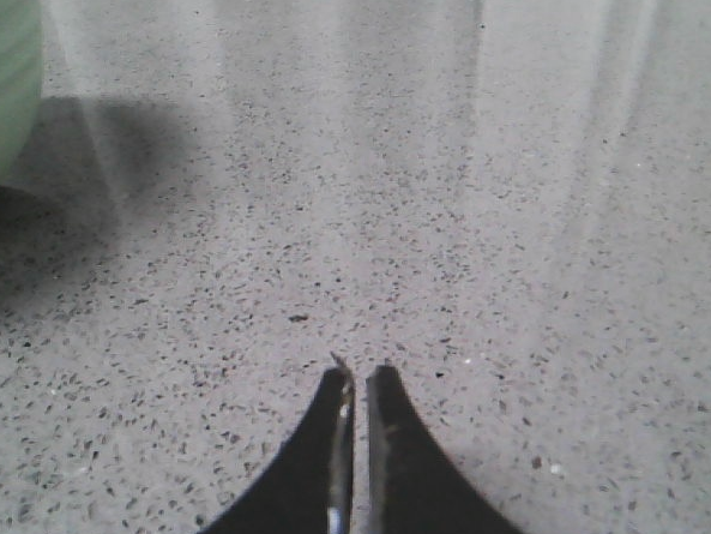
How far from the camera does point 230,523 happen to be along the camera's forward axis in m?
0.07

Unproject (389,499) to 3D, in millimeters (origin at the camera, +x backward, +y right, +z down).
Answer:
(-72, 4, 28)

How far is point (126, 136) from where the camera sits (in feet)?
1.00

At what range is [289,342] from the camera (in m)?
0.19

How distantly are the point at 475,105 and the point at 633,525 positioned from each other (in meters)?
0.24

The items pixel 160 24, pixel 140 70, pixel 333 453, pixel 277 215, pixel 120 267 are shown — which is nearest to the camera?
pixel 333 453

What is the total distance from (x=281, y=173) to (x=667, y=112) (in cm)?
20.7

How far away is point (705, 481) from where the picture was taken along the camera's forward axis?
146 mm

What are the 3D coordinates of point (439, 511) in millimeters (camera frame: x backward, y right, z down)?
(-69, 10, 28)

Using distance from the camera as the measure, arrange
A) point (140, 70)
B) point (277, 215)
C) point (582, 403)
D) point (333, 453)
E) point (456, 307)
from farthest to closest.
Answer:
point (140, 70), point (277, 215), point (456, 307), point (582, 403), point (333, 453)

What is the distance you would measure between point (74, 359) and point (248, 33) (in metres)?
0.33

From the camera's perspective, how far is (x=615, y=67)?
0.36 m

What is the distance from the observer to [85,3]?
513mm

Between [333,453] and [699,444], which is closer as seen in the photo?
[333,453]

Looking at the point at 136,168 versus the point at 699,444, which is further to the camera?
the point at 136,168

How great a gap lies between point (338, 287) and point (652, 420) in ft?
0.34

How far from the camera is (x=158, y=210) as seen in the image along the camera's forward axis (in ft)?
0.81

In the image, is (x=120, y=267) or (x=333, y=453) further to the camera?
(x=120, y=267)

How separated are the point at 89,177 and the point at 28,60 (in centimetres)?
7.1

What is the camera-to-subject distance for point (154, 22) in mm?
462

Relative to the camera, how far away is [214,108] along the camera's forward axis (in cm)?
32.9

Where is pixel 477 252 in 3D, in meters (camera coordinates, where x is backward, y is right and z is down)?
(-0.220, 0.046, -0.005)

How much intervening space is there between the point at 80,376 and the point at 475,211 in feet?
0.51
